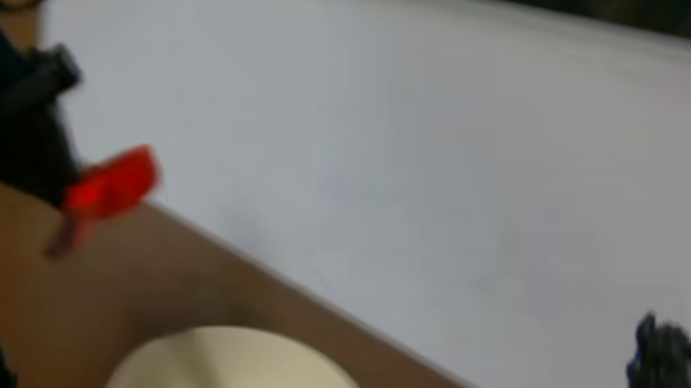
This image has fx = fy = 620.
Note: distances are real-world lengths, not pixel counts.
the spot at <415, 245> to the spot at <523, 72> straight line: 8.2 inches
the spot at <642, 42> to the spot at <623, 239> straight line: 6.5 inches
the spot at <279, 320> to the spot at <373, 141> straight line: 8.8 inches
depth at the spot at <642, 42>: 20.3 inches
the spot at <523, 72> depth: 22.2 inches
